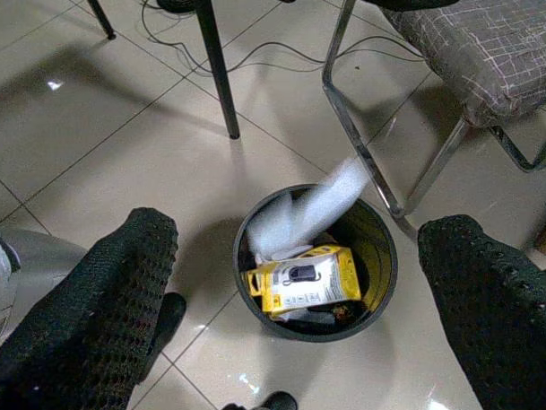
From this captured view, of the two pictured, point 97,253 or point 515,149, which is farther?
point 515,149

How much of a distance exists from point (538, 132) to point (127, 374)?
1078 mm

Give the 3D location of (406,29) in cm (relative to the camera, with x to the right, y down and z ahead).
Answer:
(21.7, -28.5, 57.5)

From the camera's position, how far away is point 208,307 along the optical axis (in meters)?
0.749

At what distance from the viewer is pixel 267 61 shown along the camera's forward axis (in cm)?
101.8

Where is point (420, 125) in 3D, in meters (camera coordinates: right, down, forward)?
(0.377, -0.203, 0.910)

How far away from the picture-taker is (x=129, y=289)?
75 millimetres

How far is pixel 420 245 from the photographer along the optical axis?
102 mm

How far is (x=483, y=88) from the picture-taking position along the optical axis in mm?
467

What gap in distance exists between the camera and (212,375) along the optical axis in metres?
0.696

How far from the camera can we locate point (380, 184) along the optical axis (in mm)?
835

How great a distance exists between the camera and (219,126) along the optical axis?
935 millimetres

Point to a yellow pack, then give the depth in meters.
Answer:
[301, 280], 0.601 meters

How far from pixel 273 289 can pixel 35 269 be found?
357mm

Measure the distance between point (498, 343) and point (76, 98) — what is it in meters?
1.143

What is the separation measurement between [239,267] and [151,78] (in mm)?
714

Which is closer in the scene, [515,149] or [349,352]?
[349,352]

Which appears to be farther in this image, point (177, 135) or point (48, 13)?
point (48, 13)
